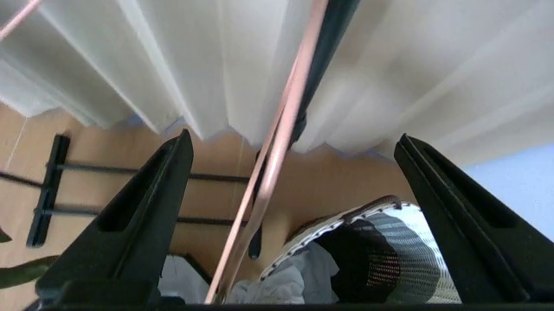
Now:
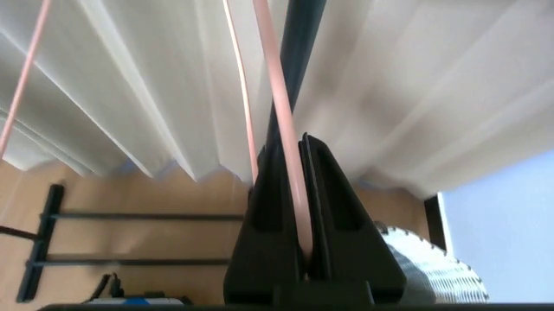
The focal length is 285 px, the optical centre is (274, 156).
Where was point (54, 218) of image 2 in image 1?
[61, 168]
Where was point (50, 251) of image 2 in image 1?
[57, 201]
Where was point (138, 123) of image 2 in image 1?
[144, 75]
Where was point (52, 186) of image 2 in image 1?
[57, 135]
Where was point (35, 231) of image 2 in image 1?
[42, 180]
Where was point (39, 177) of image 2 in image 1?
[43, 125]
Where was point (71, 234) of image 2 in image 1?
[77, 185]
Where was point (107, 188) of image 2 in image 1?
[113, 142]
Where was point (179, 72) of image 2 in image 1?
[191, 20]
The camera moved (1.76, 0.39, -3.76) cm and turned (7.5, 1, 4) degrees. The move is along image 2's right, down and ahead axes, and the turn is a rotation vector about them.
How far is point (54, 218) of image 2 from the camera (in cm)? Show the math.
Match in image 1: (61, 168)
Lens distortion: small
Corrected for the turn = (61, 168) rotated by (-7.5, -1, -4) degrees = (52, 222)
Disparity in y = 222 - 218 = 4 px, too small to triangulate
Depth by eye ~ 96.9 cm
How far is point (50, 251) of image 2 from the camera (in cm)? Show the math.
Match in image 1: (57, 201)
Lens distortion: small
Corrected for the turn = (57, 201) rotated by (-7.5, -1, -4) degrees = (47, 257)
Disparity in y = 257 - 251 = 6 px, too small to triangulate
Depth by eye ~ 93.8 cm
